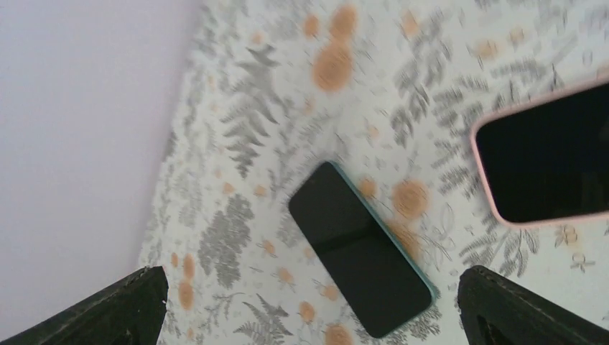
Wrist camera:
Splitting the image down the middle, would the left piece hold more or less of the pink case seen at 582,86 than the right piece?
less
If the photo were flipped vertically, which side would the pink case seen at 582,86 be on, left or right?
right
